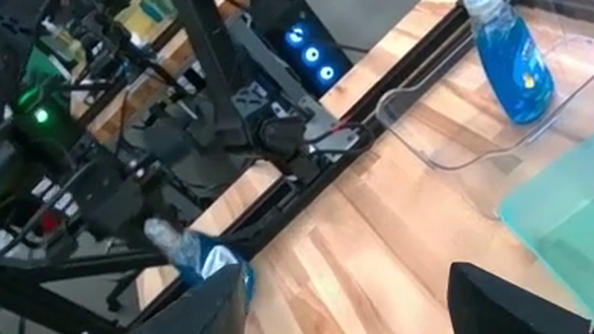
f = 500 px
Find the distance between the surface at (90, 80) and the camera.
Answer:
Around 174.2 centimeters.
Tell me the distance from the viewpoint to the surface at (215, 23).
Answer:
Around 59.6 centimeters.
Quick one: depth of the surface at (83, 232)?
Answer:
Around 50.1 centimeters.
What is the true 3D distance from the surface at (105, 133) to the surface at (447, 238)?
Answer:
Around 133.3 centimeters.
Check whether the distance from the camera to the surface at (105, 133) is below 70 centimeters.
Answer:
No.
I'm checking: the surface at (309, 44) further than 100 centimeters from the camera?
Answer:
Yes.
